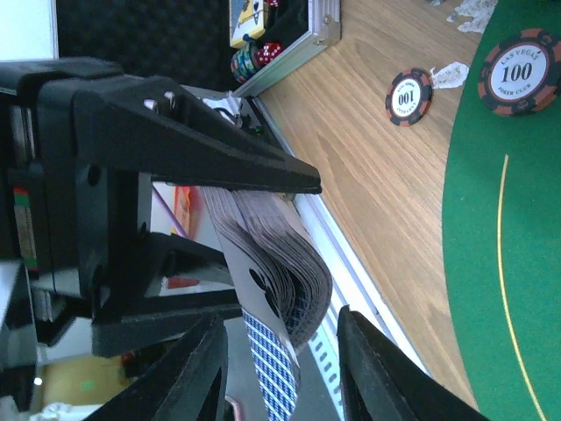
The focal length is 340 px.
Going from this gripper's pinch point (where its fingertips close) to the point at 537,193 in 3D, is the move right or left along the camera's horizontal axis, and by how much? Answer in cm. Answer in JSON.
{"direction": "right", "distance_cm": 13.0}

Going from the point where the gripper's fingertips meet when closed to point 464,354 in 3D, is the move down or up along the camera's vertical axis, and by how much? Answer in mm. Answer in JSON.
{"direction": "down", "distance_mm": 55}

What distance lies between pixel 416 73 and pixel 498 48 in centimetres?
6.2

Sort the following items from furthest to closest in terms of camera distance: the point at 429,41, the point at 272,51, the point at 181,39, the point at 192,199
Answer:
1. the point at 192,199
2. the point at 181,39
3. the point at 272,51
4. the point at 429,41

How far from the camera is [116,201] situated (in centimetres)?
14.1

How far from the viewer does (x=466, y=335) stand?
209mm

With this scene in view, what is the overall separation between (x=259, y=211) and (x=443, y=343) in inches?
7.40

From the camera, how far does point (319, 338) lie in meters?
0.349

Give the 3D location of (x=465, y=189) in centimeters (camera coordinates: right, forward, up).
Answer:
(11.2, 20.7, 1.4)

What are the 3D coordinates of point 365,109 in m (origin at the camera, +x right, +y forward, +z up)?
(0.069, 0.285, 0.085)

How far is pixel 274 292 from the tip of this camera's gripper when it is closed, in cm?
1.1

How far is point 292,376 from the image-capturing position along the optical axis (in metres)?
0.088

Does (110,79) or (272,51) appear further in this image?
(272,51)

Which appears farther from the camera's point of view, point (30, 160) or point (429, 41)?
point (429, 41)

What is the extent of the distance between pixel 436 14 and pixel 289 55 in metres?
0.151

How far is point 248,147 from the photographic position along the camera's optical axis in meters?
0.136

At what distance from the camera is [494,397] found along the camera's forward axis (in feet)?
0.638

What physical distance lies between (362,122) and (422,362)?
0.191m

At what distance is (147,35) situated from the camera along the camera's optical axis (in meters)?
0.419

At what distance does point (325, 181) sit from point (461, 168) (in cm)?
14.6

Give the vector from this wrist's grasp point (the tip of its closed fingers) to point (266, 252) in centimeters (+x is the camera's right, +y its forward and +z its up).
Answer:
(-0.5, 0.1, 2.2)

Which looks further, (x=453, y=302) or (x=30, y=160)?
(x=453, y=302)

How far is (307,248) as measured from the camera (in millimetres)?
98

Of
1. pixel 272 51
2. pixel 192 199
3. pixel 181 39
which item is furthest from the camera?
pixel 192 199

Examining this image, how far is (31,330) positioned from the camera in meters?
0.117

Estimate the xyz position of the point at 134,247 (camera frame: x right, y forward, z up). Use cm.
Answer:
(-7.0, 16.1, -1.7)

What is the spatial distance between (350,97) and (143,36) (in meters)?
0.281
